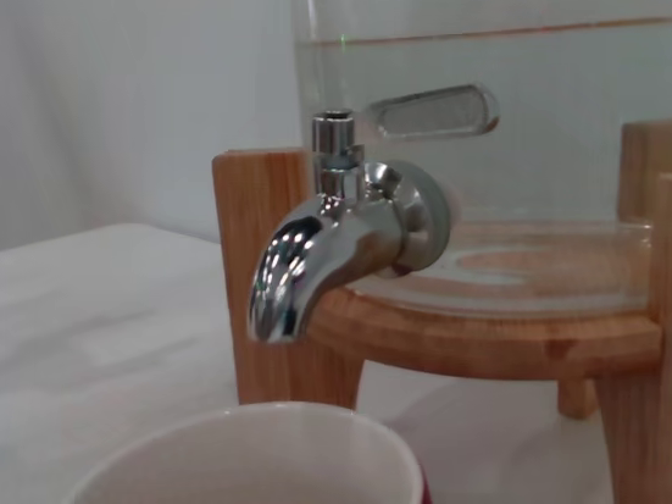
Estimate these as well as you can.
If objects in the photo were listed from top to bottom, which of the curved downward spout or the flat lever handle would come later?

The curved downward spout

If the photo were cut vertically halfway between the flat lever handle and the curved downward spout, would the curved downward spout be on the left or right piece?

Left

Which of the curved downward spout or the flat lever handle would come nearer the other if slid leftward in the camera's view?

The flat lever handle

